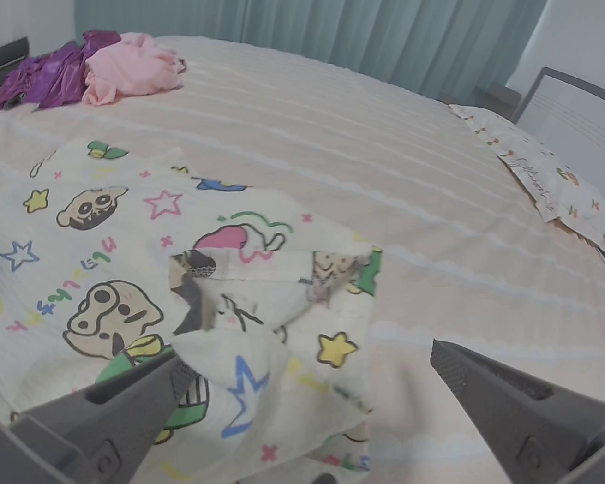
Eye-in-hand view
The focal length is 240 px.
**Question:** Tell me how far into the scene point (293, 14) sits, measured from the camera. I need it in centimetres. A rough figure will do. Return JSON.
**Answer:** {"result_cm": 102}

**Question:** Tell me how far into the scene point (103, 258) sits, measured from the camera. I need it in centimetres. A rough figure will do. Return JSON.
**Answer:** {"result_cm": 11}

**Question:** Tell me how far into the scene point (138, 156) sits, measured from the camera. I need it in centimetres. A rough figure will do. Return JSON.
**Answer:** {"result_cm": 22}

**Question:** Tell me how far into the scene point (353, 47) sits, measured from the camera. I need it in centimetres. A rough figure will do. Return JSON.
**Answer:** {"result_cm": 111}

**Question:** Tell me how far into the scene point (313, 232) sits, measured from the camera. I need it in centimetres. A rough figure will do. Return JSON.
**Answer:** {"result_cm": 15}

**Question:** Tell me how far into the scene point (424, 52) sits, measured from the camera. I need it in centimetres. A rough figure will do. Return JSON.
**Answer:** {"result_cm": 103}

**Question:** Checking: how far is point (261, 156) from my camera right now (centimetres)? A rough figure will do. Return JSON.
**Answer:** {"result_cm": 26}

